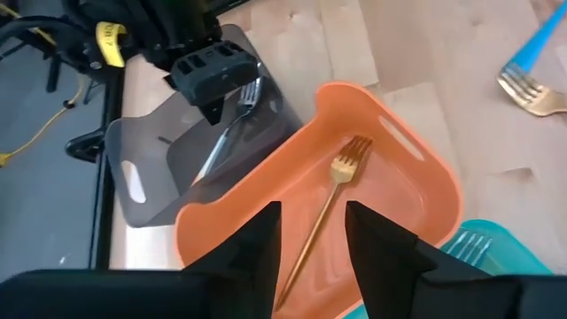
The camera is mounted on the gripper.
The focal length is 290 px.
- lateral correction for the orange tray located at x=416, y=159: right
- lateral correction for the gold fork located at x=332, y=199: right
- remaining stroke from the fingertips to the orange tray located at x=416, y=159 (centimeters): 10
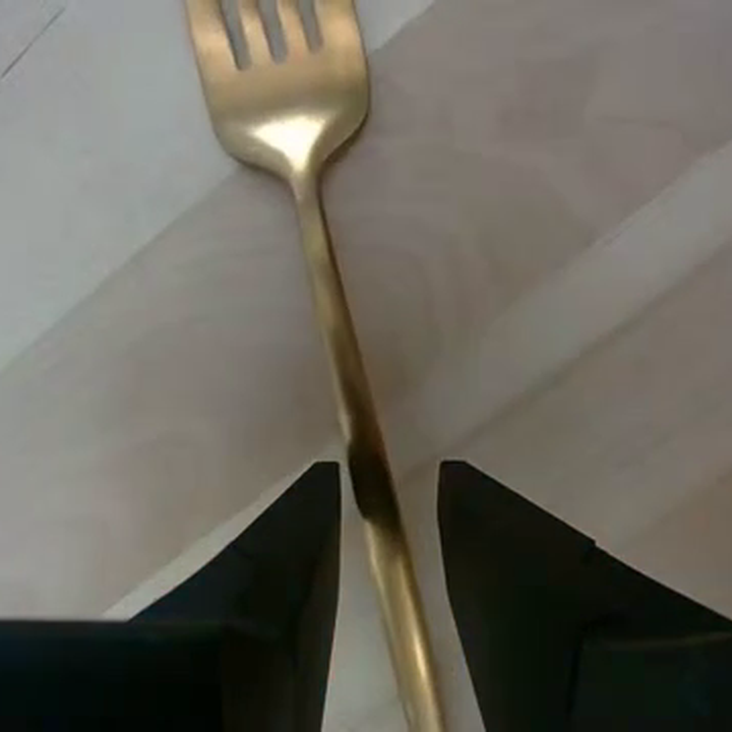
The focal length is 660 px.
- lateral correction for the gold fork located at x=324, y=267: left
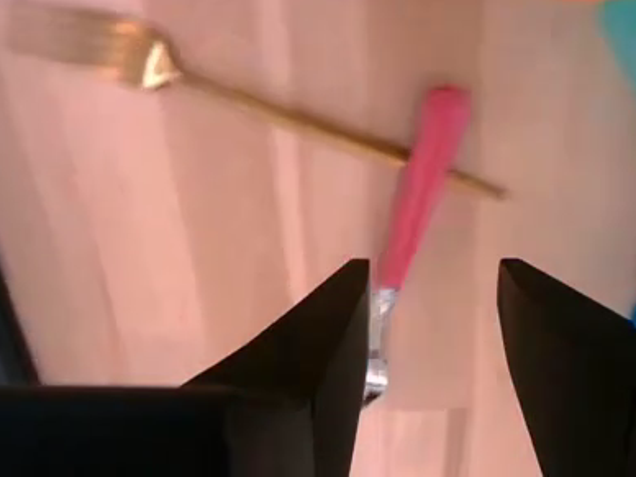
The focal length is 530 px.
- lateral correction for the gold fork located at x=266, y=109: left
